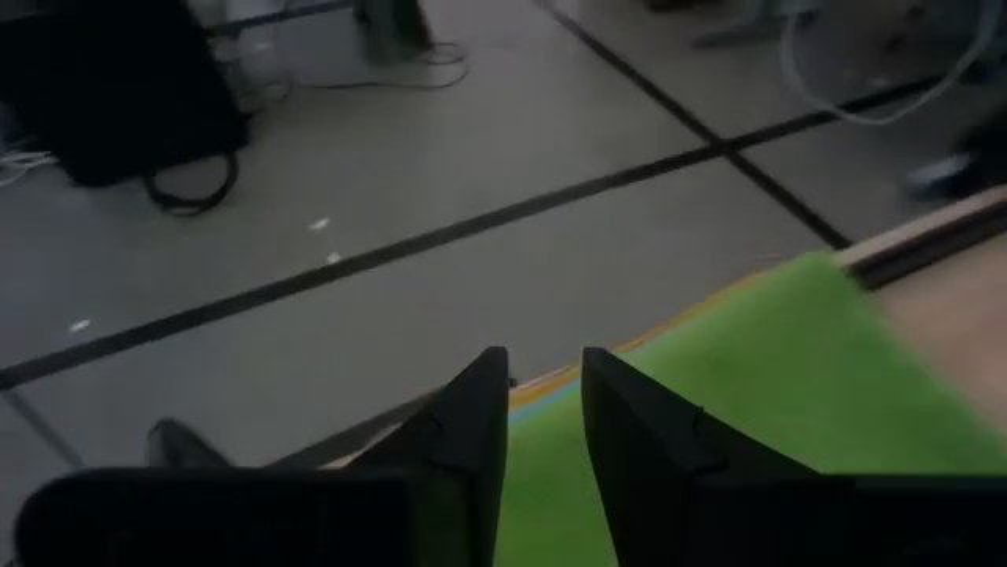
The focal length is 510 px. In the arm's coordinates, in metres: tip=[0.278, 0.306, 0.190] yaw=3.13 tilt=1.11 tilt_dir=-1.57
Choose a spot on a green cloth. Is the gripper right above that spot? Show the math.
Green cloth: at (792, 363)
Going straight down, the gripper lands at: (544, 546)
Error right in the picture ≈ 0.109 m
Error up in the picture ≈ 0.066 m
Picture right, in the arm's axes = (cos(yaw), sin(yaw)) = (cos(3.13), sin(3.13)) = (-1.000, 0.012)
Picture up, in the arm's axes = (-sin(yaw), cos(yaw)) = (-0.012, -1.000)
Move = error right × picture right + error up × picture up = 0.109 × (-1.000, 0.012) + 0.066 × (-0.012, -1.000) = (-0.110, -0.065) m
Goal = tip + move = (0.278, 0.306) + (-0.110, -0.065) = (0.168, 0.241) m
Distance to move = √((-0.110)² + (-0.065)²) = 0.128 m
Lined up (within 0.02 m)? 0.128 ≥ 0.02, so no
